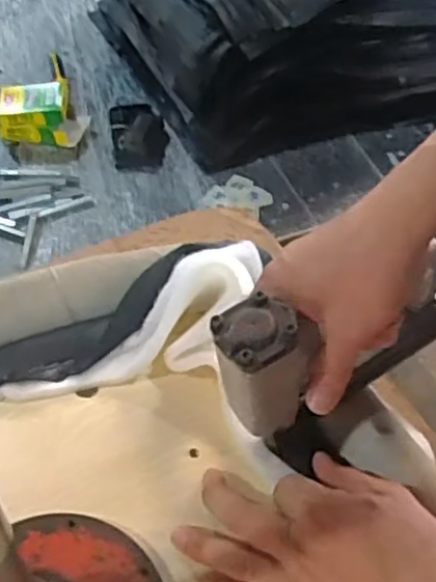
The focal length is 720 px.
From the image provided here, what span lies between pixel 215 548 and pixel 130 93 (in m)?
1.030

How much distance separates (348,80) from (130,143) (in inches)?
14.82

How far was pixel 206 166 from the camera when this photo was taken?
121.6 centimetres

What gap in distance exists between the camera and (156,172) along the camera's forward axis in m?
1.194

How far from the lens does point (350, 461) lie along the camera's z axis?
507mm

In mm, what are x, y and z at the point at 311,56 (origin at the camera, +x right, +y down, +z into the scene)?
(142, -355, 1061)

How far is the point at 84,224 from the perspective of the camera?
1.137 m

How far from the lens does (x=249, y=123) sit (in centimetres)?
110.5

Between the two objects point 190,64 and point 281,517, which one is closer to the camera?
point 281,517

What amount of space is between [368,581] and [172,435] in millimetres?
176

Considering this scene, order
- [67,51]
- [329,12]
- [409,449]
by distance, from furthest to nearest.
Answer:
[67,51], [329,12], [409,449]

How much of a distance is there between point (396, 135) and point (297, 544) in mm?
984

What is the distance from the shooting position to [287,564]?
439 millimetres

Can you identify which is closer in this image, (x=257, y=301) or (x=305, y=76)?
(x=257, y=301)

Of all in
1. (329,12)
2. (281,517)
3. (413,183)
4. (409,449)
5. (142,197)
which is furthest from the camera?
(142,197)

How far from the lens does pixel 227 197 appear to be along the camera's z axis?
3.847ft

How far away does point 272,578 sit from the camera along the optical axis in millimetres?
444

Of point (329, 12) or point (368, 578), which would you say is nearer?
point (368, 578)

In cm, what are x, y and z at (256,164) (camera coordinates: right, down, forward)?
(6.6, -21.4, 119.6)

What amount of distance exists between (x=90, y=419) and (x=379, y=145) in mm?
921

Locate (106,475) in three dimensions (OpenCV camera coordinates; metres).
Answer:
(-0.077, 0.127, 0.507)

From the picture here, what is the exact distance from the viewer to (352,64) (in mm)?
1100

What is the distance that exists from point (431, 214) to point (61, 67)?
1090mm
